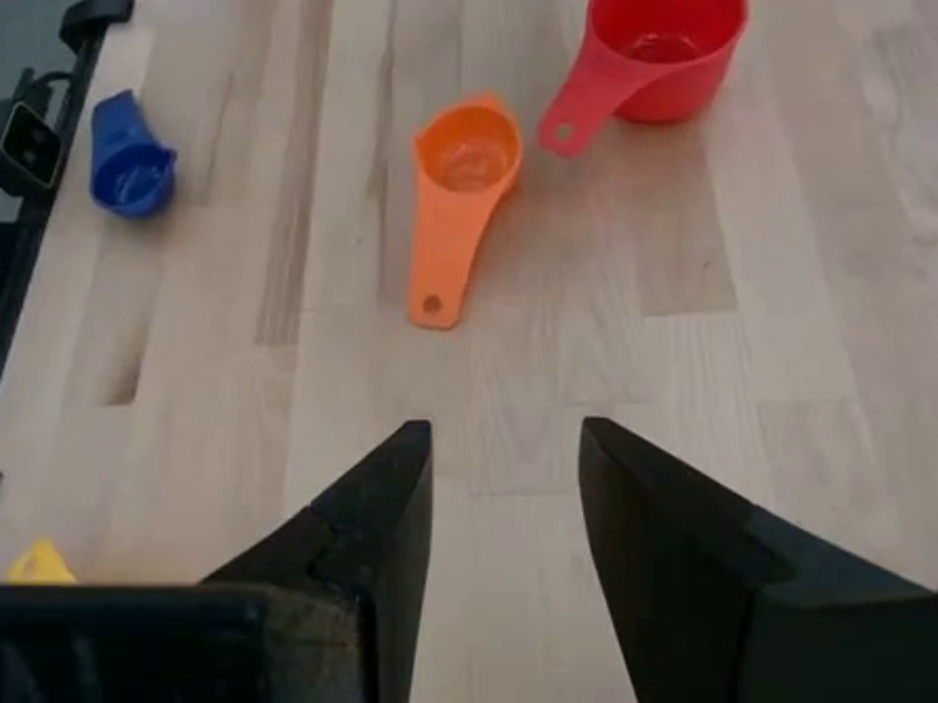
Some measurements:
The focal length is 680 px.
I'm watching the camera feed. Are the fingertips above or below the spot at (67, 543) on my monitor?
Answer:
The fingertips appear above the spot at (67, 543) in the picture.
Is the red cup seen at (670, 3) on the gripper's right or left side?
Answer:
Relative to the gripper, the red cup seen at (670, 3) is on the right.
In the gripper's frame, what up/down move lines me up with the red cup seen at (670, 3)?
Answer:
The up/down move of the end effector in its own frame that lines it up with the red cup seen at (670, 3) is 3.8 in up.
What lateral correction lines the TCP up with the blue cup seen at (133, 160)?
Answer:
The off-center distance of the blue cup seen at (133, 160) from the gripper centerline is 8.2 in to the left.
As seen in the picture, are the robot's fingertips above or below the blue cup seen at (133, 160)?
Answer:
In the picture, the robot's fingertips are below the blue cup seen at (133, 160).
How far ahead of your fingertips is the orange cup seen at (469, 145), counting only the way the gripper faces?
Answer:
Projected onto the approach axis, the distance from the fingertips to the orange cup seen at (469, 145) comes to 12.5 in.
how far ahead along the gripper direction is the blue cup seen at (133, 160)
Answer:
In the gripper's forward direction, the gap from the tips to the blue cup seen at (133, 160) measures 13.8 in.
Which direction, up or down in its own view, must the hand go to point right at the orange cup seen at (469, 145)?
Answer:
In the camera picture, the vertical way to aim at the orange cup seen at (469, 145) is up.
